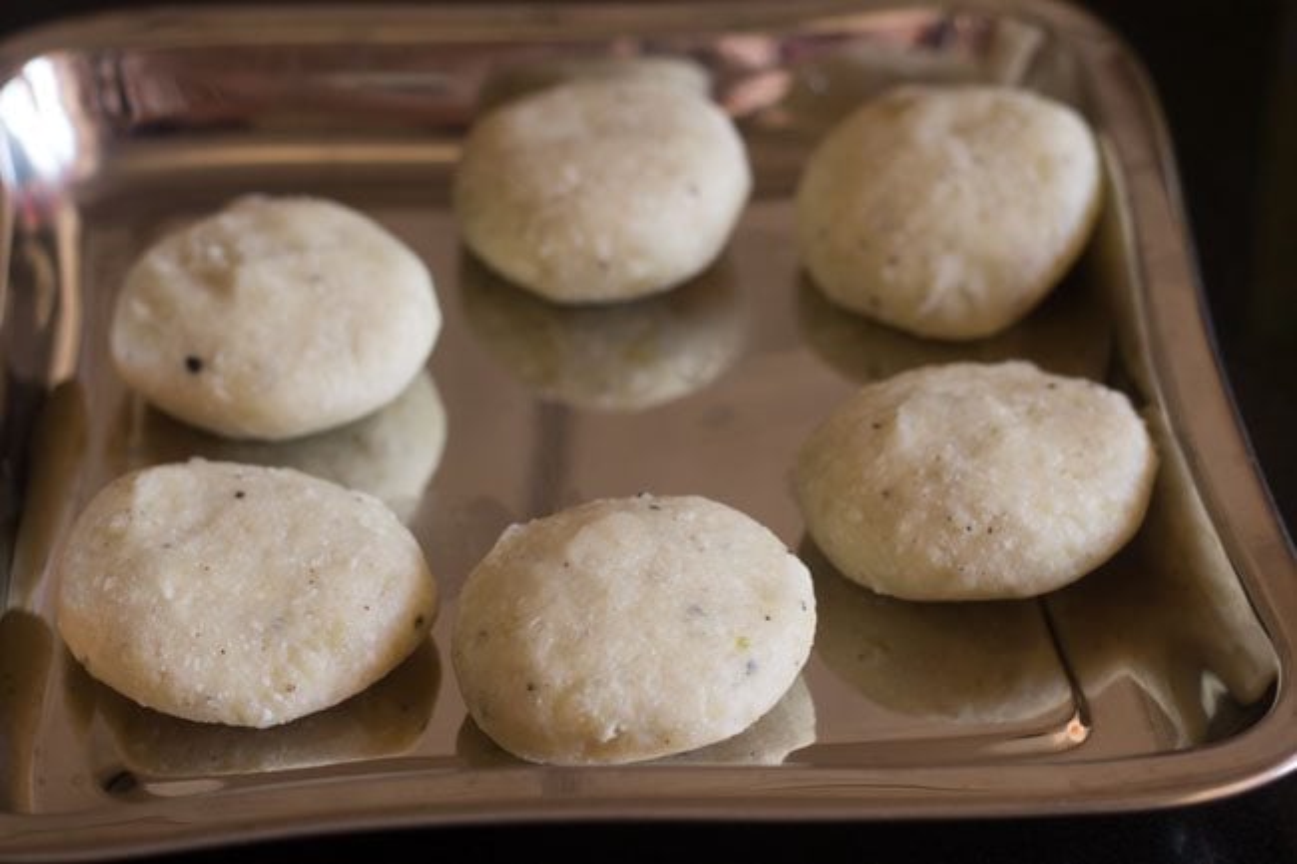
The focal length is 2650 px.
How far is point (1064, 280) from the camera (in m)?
0.493
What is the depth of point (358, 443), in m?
0.463
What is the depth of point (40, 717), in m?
0.413
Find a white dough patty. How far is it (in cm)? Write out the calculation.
Location: (238, 591)
Endpoints: (62, 583), (433, 599)
Apparent span = √((433 − 62)² + (599 − 583)²) = 371 px
True span ≈ 5.7 cm
Distance from the camera = focal length × true span ÷ apparent span = 2650 × 5.7 ÷ 371 = 40.7 cm
